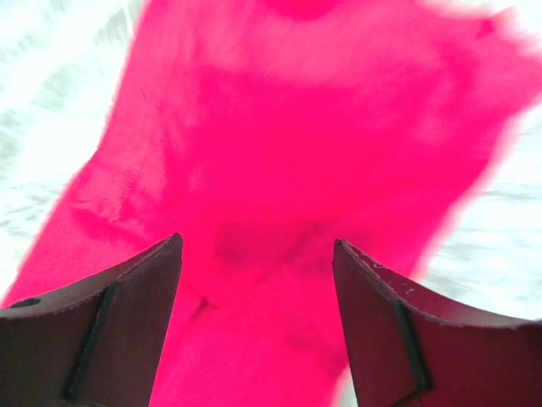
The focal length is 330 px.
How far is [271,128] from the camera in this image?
20.0 centimetres

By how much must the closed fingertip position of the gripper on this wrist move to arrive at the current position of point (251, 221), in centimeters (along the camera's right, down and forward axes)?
(-0.6, -0.8, 5.5)

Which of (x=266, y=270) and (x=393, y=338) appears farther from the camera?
(x=266, y=270)

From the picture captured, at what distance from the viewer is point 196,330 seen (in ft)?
0.685

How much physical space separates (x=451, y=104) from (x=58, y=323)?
0.240 meters

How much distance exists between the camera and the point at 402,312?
0.073m

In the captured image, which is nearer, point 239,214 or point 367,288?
point 367,288

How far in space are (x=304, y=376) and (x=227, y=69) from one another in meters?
0.194

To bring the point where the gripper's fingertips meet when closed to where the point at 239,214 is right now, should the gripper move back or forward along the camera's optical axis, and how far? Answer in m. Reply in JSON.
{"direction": "forward", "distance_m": 0.053}

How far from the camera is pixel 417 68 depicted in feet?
0.691

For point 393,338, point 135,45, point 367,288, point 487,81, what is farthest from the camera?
point 487,81

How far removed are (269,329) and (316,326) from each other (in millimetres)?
30

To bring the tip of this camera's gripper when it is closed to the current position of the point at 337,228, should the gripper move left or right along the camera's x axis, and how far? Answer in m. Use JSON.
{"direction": "right", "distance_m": 0.049}

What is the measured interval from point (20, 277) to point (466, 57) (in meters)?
0.309

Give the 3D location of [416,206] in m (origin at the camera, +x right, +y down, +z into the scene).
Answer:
(0.096, 0.001, 0.217)

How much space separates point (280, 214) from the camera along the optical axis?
20.6 centimetres

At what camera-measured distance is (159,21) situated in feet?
0.609

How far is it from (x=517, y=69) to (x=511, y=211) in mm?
99

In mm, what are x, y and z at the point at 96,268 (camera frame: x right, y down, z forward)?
(-101, 37, 193)

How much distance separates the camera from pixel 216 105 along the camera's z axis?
0.195 meters

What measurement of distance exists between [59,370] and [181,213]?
0.136 meters

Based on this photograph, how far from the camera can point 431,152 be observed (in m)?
0.216

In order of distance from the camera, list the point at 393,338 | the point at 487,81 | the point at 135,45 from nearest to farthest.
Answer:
the point at 393,338 < the point at 135,45 < the point at 487,81

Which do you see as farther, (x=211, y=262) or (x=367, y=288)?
(x=211, y=262)

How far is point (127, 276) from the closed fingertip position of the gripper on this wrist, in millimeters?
64

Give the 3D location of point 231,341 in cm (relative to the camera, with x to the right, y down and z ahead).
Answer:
(-2.5, 8.7, 21.3)

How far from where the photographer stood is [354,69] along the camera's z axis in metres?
0.205
